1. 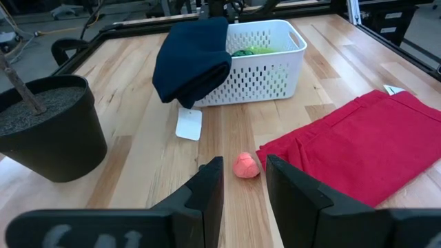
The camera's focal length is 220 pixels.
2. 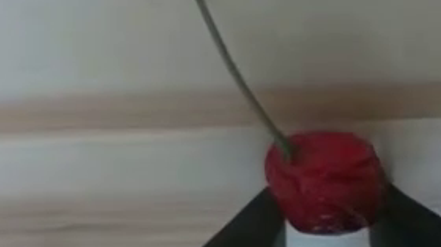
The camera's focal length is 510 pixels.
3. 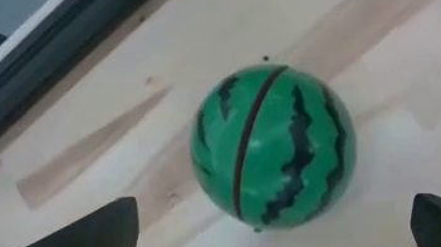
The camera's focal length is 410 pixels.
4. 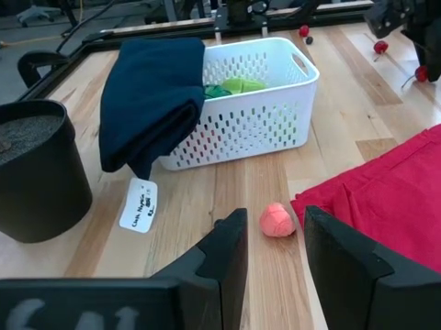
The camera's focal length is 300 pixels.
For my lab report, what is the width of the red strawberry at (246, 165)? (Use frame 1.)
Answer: 28 millimetres
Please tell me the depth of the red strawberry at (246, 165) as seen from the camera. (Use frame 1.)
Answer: The red strawberry at (246, 165) sits about 256 millimetres away.
